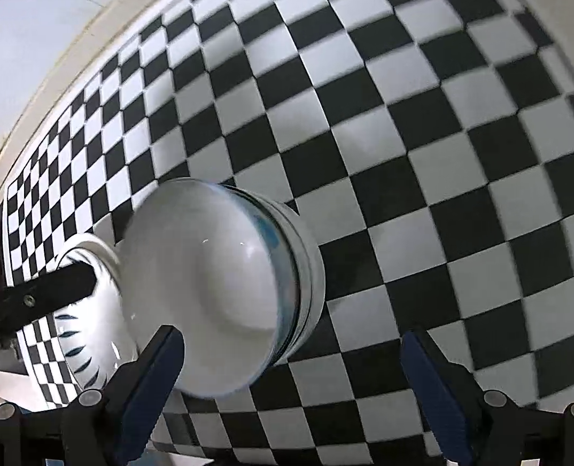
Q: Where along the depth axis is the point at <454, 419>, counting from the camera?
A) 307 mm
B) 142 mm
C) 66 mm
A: C) 66 mm
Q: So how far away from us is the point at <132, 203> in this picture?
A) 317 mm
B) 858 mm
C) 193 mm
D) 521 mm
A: A) 317 mm
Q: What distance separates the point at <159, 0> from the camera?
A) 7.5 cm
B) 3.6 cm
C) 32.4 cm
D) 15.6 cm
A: C) 32.4 cm
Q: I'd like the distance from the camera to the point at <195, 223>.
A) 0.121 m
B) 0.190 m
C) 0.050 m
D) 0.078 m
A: B) 0.190 m
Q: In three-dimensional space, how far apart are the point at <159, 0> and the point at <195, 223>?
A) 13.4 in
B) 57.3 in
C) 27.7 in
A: A) 13.4 in
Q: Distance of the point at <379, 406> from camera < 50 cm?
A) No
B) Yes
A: B) Yes
